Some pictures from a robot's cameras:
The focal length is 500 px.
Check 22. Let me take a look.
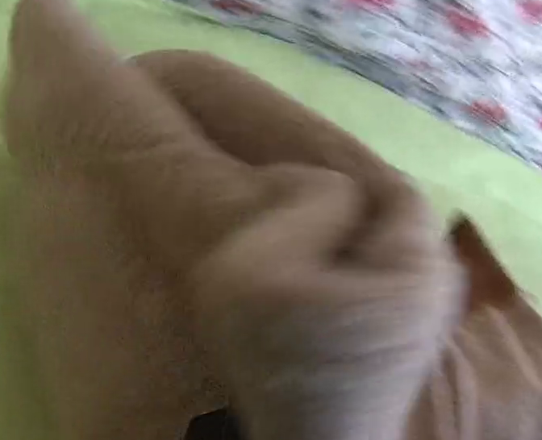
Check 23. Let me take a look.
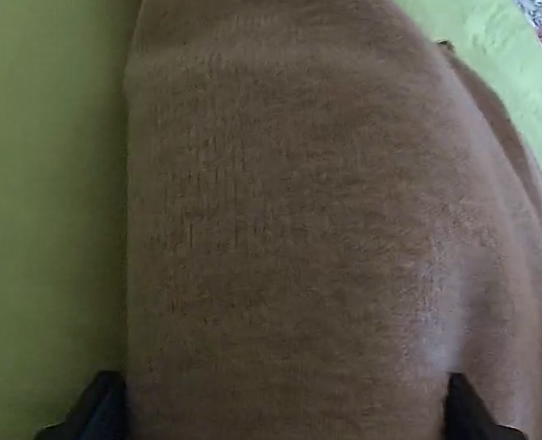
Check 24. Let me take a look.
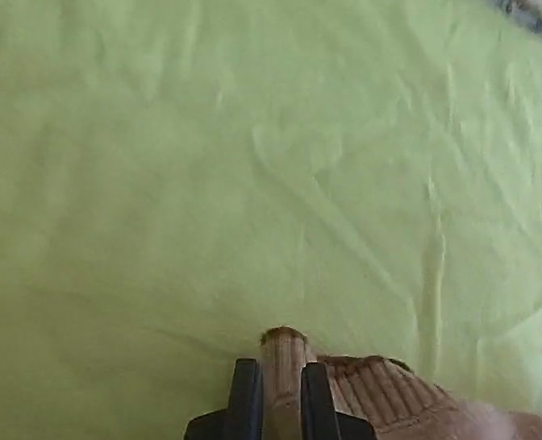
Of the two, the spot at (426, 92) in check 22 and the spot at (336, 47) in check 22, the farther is the spot at (426, 92) in check 22.
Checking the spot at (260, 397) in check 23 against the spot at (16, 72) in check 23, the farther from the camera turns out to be the spot at (16, 72) in check 23.
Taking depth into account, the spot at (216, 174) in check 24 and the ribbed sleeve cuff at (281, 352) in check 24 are 9.9 cm apart.
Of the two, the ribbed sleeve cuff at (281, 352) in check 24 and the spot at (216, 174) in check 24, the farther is the spot at (216, 174) in check 24.
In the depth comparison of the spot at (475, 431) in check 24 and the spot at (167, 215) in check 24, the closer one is the spot at (475, 431) in check 24.
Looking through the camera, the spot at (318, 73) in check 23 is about 11.3 cm away.
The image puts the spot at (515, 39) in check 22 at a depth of 49.3 cm.
